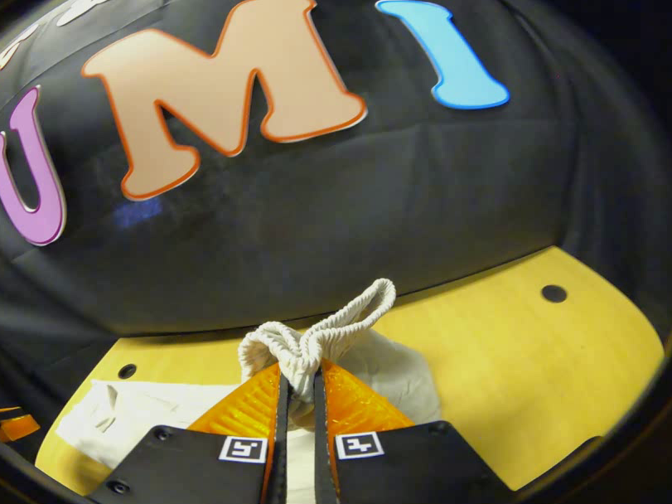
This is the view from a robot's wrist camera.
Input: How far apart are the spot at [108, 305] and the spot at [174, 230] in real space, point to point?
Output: 25.2cm.
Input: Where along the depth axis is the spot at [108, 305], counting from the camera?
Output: 35.1cm.
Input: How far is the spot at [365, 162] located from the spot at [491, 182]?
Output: 21.5cm.
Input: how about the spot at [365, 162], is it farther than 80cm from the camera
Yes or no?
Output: No.
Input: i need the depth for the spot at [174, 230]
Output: 31.6cm.
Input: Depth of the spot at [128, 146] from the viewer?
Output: 23.8cm.
